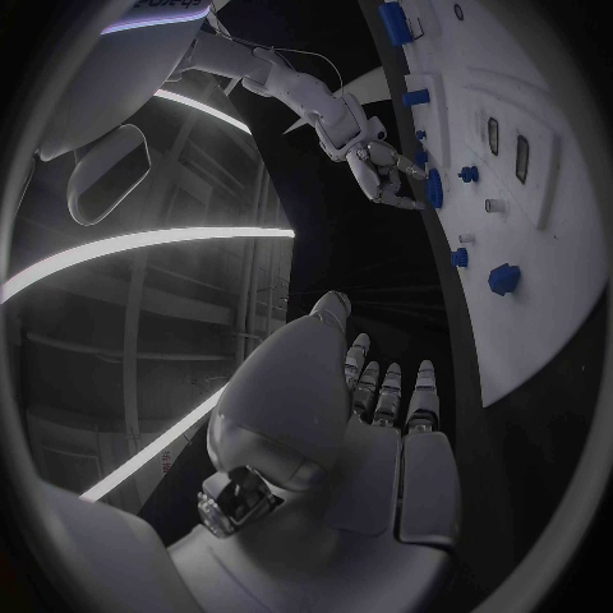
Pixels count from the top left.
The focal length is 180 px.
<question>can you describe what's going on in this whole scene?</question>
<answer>a fisheye view from a robot's wrist shows its own pale hand in the foreground, with another robot arm reaching toward a white surface. there's a dark room around it with bright strip lights on the ceiling.</answer>
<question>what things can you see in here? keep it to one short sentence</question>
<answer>i can see two robot hands, a robot's head or body, a white panel with blue parts on it, and some strip lights.</answer>
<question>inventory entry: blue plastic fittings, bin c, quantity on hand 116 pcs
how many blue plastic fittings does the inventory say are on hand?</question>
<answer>the inventory lists 116 pcs on hand.</answer>
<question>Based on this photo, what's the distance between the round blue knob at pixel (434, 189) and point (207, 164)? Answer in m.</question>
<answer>About 3.18 m.</answer>
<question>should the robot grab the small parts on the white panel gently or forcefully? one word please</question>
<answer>gently</answer>
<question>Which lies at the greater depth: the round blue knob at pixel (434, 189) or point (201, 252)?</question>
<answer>Point (201, 252).</answer>
